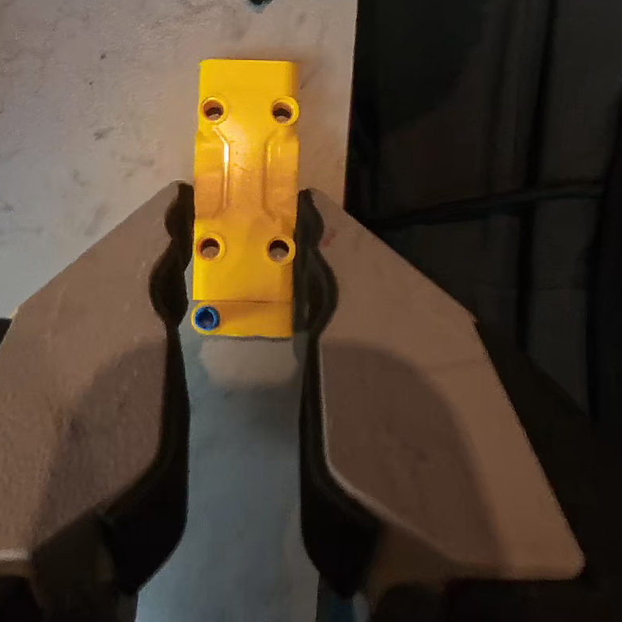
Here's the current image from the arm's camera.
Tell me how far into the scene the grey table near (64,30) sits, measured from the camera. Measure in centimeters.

14.5

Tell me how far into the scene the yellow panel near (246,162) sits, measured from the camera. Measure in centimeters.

14.4

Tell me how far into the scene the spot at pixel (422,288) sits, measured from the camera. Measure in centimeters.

10.4

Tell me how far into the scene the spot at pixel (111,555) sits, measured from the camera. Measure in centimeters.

6.9

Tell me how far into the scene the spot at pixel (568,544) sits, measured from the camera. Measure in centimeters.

7.1

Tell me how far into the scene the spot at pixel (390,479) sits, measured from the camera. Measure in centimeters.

7.5

